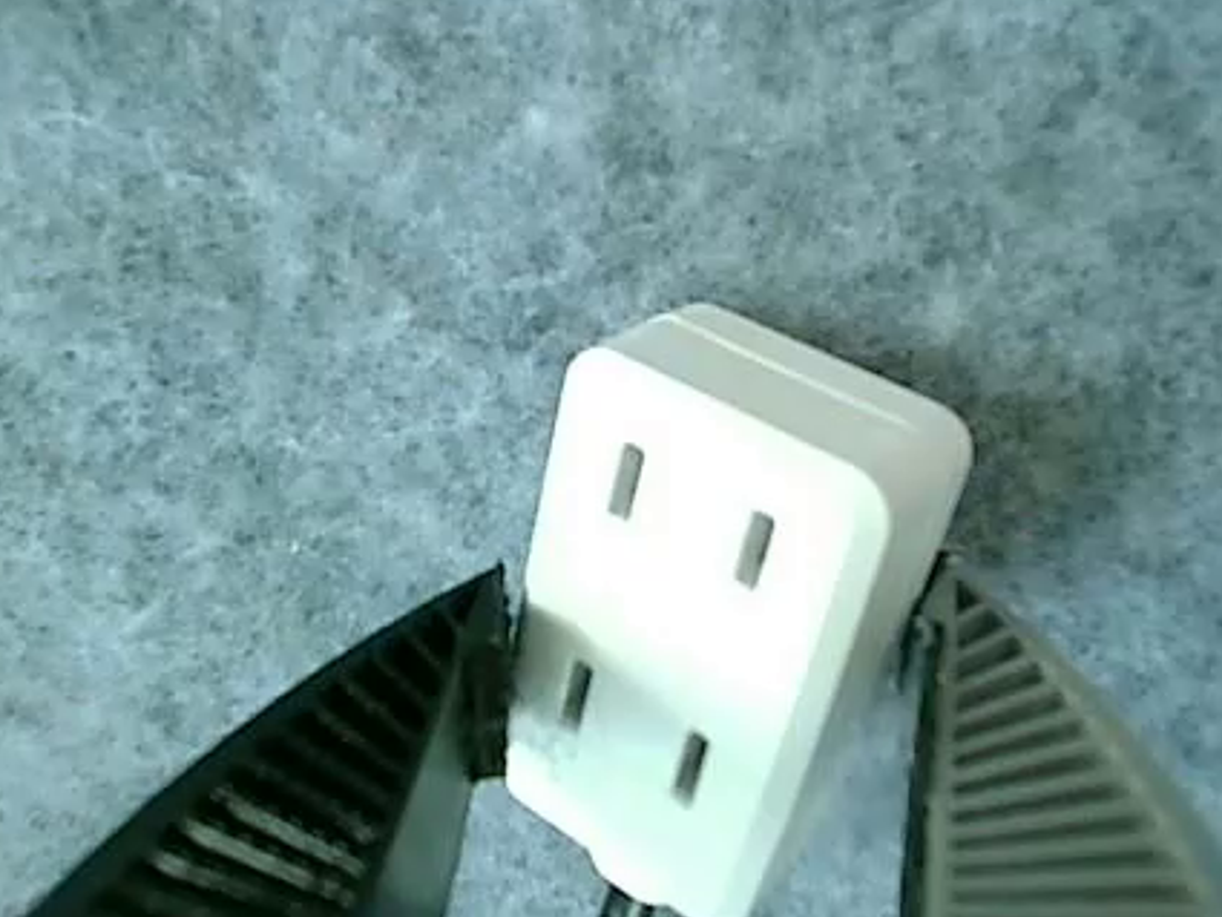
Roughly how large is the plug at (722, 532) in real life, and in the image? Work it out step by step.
Real span: about 5.0 cm
Opposite edges: (587, 846), (803, 347)
Apparent span = sqrt((803 - 587)^2 + (846 - 347)^2) = 544 px
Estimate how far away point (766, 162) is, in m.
0.113
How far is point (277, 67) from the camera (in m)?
0.113
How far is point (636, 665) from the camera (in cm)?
11.2
